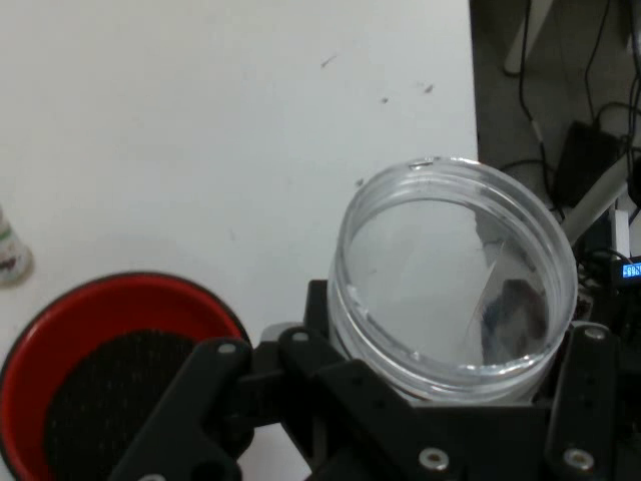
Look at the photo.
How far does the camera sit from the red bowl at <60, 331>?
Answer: Depth: 394 mm.
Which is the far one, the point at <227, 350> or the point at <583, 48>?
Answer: The point at <583, 48> is farther.
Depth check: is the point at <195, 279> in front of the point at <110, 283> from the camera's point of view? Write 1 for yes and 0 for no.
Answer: 0
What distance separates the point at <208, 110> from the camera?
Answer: 545 mm from the camera.
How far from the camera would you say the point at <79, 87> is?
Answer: Close to 547 mm.
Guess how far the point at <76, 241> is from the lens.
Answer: Its depth is about 476 mm.
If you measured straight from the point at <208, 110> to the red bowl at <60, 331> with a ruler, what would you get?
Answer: Just about 241 mm.
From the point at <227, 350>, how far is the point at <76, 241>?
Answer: Best guess: 378 mm.
